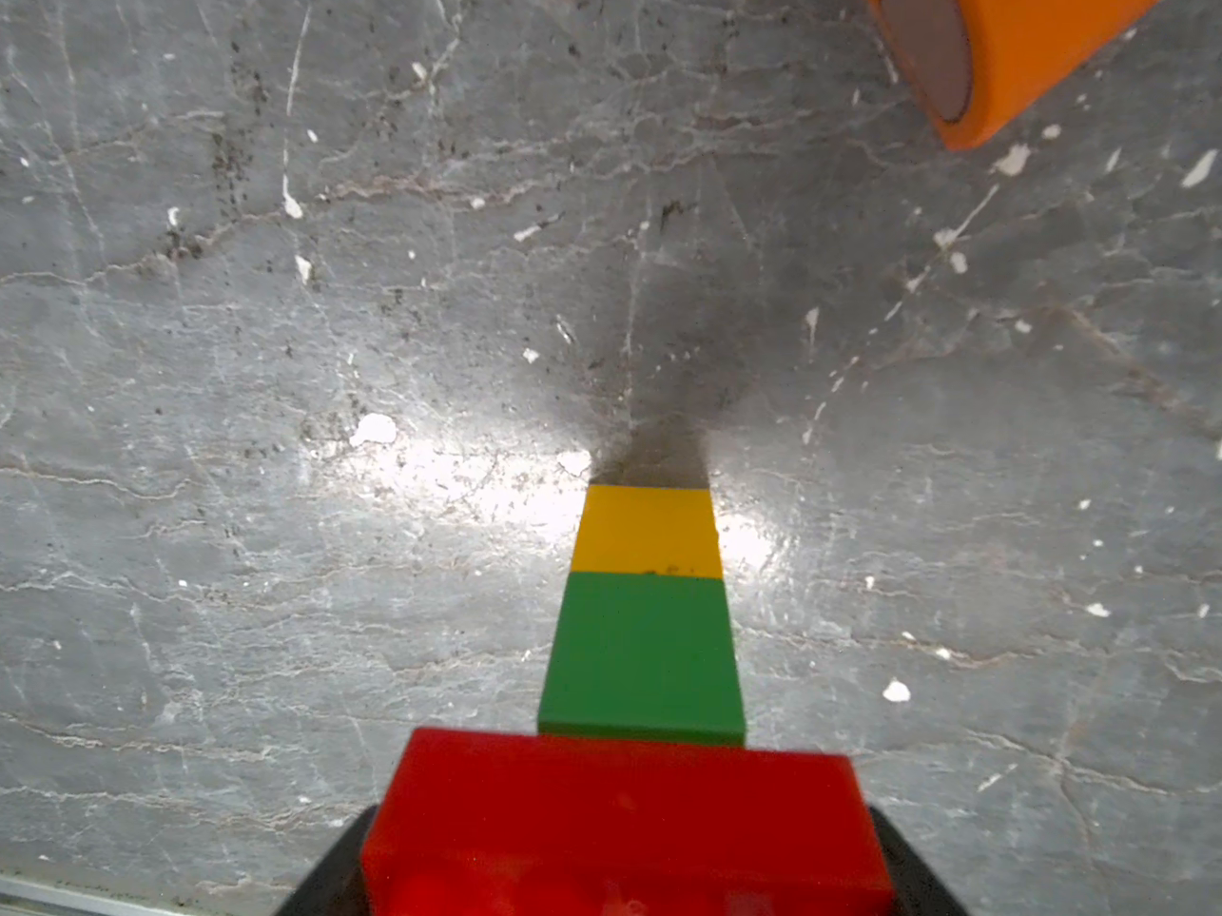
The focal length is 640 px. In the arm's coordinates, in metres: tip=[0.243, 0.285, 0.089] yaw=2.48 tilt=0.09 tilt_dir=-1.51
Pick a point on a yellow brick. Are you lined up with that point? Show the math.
Yellow brick: at (645, 528)
Spot straight below the gripper: (631, 837)
Offset right in the picture ≈ -0.001 m
Offset up in the picture ≈ 0.016 m
Picture right, in the arm's axes = (cos(yaw), sin(yaw)) = (cos(2.48), sin(2.48)) = (-0.789, 0.614)
Picture up, in the arm's axes = (-sin(yaw), cos(yaw)) = (-0.614, -0.789)
Move = offset right · picture right + offset up · picture up = -0.001 · (-0.789, 0.614) + 0.016 · (-0.614, -0.789) = (-0.009, -0.013) m
New position = tip + move = (0.243, 0.285) + (-0.009, -0.013) = (0.234, 0.272) m
Length of the move = √((-0.009)² + (-0.013)²) = 0.016 m
Lined up (within 0.02 m)? 0.016 < 0.02, so yes
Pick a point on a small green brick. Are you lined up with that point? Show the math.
Small green brick: at (645, 658)
Spot straight below the gripper: (631, 837)
Offset right in the picture ≈ 0.002 m
Offset up in the picture ≈ 0.013 m
Picture right, in the arm's axes = (cos(yaw), sin(yaw)) = (cos(2.48), sin(2.48)) = (-0.789, 0.614)
Picture up, in the arm's axes = (-sin(yaw), cos(yaw)) = (-0.614, -0.789)
Move = offset right · picture right + offset up · picture up = 0.002 · (-0.789, 0.614) + 0.013 · (-0.614, -0.789) = (-0.010, -0.009) m
New position = tip + move = (0.243, 0.285) + (-0.010, -0.009) = (0.233, 0.276) m
Length of the move = √((-0.010)² + (-0.009)²) = 0.013 m
Lined up (within 0.02 m)? 0.013 < 0.02, so yes
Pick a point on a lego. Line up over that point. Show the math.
Lego: at (645, 888)
Spot straight below the gripper: (631, 837)
Offset right in the picture ≈ 0.003 m
Offset up in the picture ≈ 0.011 m (measured in the arm's xy plane; from this camera angle, the point appears below the landing spot)
Picture right, in the arm's axes = (cos(yaw), sin(yaw)) = (cos(2.48), sin(2.48)) = (-0.789, 0.614)
Picture up, in the arm's axes = (-sin(yaw), cos(yaw)) = (-0.614, -0.789)
Move = offset right · picture right + offset up · picture up = 0.003 · (-0.789, 0.614) + 0.011 · (-0.614, -0.789) = (-0.009, -0.007) m
New position = tip + move = (0.243, 0.285) + (-0.009, -0.007) = (0.234, 0.278) m
Length of the move = √((-0.009)² + (-0.007)²) = 0.011 m
Already lined up (within 0.02 m)? 0.011 < 0.02, so yes
